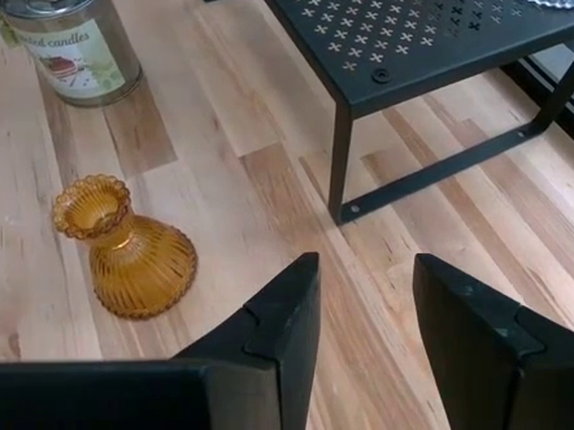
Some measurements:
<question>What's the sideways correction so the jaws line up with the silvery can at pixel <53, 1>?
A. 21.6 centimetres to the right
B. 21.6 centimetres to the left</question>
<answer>B.</answer>
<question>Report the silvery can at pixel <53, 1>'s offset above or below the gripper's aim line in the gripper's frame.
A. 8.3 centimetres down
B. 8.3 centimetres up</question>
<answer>B.</answer>
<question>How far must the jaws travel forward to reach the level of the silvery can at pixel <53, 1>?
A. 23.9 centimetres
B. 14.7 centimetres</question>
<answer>A.</answer>
